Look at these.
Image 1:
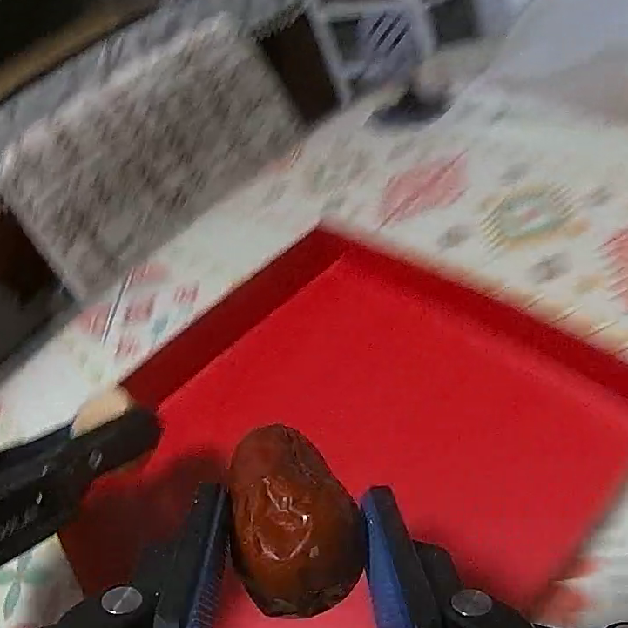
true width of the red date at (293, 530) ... 27 millimetres
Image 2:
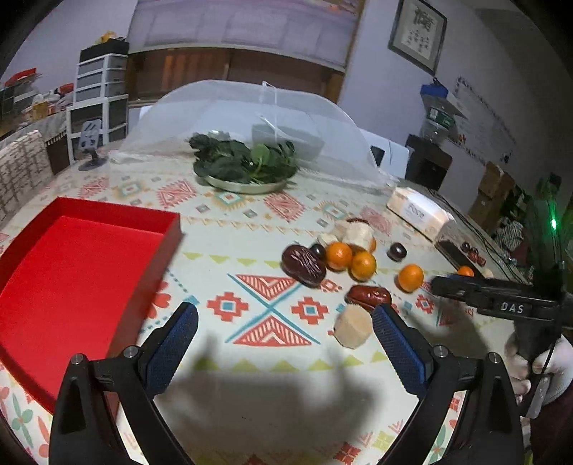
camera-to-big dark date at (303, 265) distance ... 218 millimetres
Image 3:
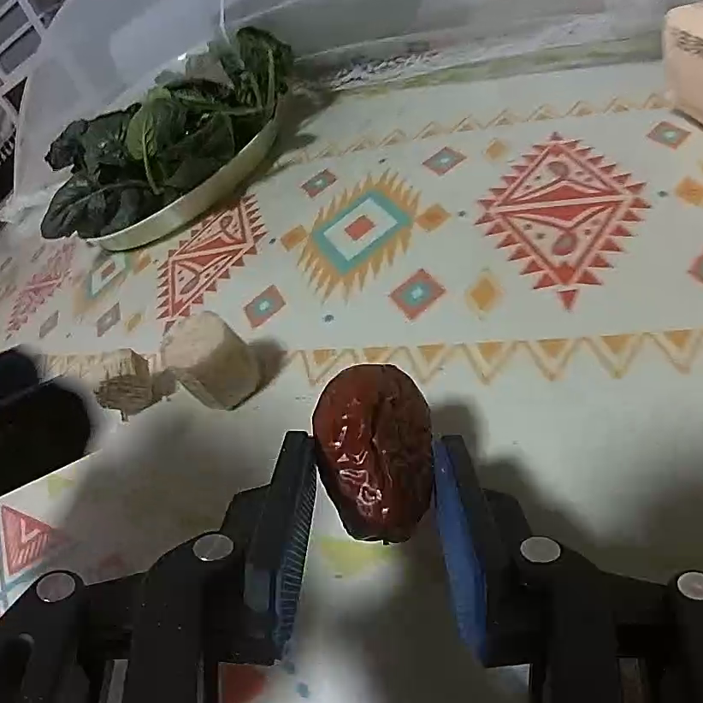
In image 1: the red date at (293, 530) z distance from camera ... 101 millimetres
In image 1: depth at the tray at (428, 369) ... 264 millimetres
